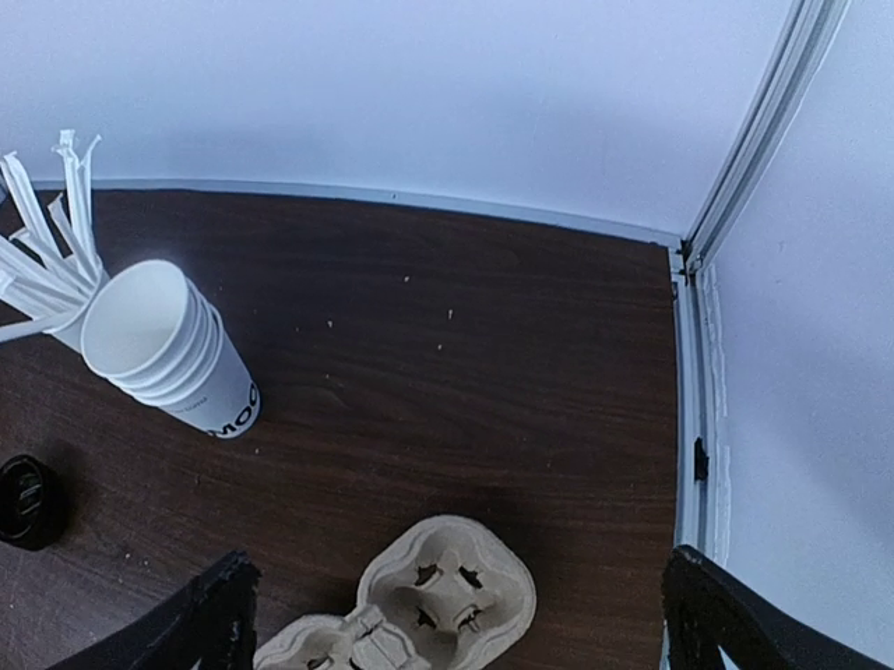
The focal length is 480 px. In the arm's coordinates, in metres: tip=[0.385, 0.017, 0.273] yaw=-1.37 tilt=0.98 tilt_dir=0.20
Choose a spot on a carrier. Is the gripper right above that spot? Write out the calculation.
Carrier: at (447, 593)
Spot straight below the gripper: (464, 596)
Gap right in the picture ≈ -0.012 m
Gap up in the picture ≈ 0.001 m
Picture right, in the arm's axes = (cos(yaw), sin(yaw)) = (cos(-1.37), sin(-1.37)) = (0.199, -0.980)
Picture up, in the arm's axes = (-sin(yaw), cos(yaw)) = (0.980, 0.199)
Move = gap right × picture right + gap up × picture up = -0.012 × (0.199, -0.980) + 0.001 × (0.980, 0.199) = (-0.001, 0.012) m
Goal = tip + move = (0.385, 0.017) + (-0.001, 0.012) = (0.384, 0.029) m
Distance to move = √((-0.001)² + 0.012²) = 0.012 m
Lined up (within 0.02 m)? 0.012 < 0.02, so yes
